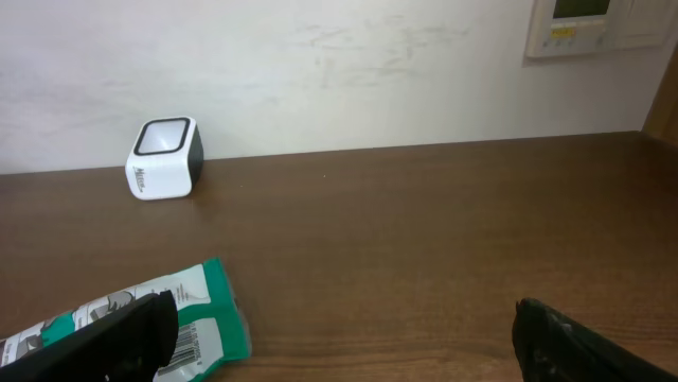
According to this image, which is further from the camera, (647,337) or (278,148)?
(278,148)

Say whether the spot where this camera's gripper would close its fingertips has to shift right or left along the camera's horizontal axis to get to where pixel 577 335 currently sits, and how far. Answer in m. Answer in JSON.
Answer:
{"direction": "right", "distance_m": 0.051}

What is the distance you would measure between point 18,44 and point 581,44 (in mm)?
877

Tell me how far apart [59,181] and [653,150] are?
1.002 m

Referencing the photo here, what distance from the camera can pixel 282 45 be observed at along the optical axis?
21.19 inches

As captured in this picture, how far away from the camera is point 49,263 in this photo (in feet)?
1.312

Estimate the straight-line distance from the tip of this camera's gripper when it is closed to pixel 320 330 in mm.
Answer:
217

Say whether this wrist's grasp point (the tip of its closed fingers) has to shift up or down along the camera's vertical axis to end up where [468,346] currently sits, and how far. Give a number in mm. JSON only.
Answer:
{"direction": "down", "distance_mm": 90}

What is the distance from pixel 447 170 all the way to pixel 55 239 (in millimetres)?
556

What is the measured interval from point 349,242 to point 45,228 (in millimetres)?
422

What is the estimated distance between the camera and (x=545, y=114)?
599 millimetres

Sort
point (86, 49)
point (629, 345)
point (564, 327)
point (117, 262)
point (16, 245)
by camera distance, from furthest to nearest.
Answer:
1. point (86, 49)
2. point (16, 245)
3. point (117, 262)
4. point (629, 345)
5. point (564, 327)

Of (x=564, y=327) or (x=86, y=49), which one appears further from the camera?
(x=86, y=49)

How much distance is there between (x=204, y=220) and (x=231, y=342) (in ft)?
0.732

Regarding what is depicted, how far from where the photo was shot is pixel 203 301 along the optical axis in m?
0.309

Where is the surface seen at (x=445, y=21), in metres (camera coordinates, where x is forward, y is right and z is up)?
(0.522, 0.167, 0.256)

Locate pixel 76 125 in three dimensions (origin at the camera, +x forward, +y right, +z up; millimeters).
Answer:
(600, -457, 113)

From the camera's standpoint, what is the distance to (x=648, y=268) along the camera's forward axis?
33.2cm

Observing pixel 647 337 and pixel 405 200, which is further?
pixel 405 200

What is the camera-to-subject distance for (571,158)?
545 mm

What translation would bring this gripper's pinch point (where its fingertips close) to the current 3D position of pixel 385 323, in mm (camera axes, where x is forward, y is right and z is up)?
(201, 43, -80)

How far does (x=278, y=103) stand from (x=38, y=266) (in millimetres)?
391

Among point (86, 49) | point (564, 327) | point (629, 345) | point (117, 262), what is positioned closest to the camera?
point (564, 327)

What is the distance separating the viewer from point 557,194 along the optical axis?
0.458 metres

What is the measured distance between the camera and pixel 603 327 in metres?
0.279

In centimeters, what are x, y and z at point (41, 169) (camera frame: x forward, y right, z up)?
(64.1, -55.4, 3.9)

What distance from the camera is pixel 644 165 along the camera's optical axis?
1.681ft
